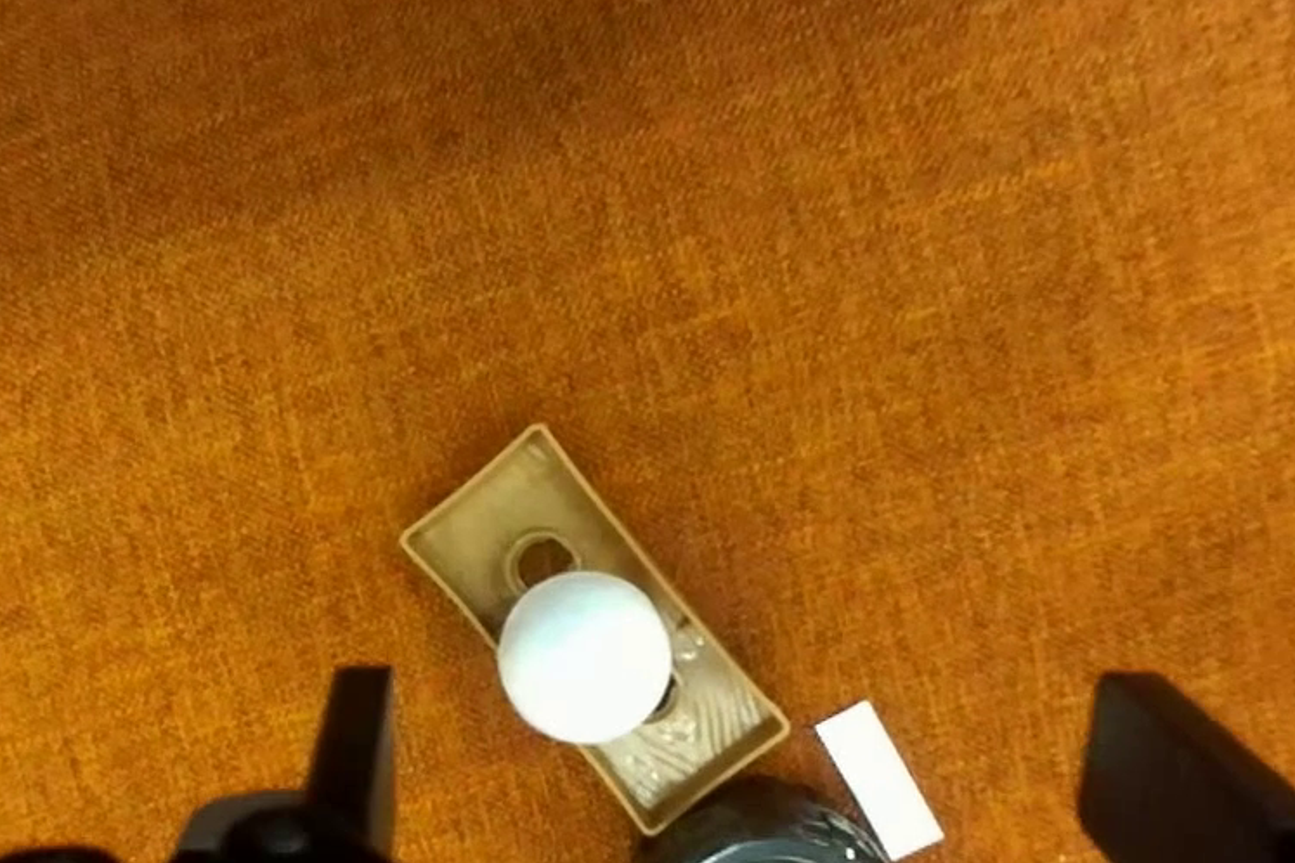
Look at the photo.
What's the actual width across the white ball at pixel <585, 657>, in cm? approx. 4 centimeters
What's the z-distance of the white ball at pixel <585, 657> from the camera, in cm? approx. 26 centimeters
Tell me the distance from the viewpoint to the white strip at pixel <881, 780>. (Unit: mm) approx. 298 millimeters
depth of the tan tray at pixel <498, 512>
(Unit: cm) approx. 29 centimeters
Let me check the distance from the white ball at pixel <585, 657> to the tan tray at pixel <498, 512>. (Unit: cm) approx. 5 centimeters
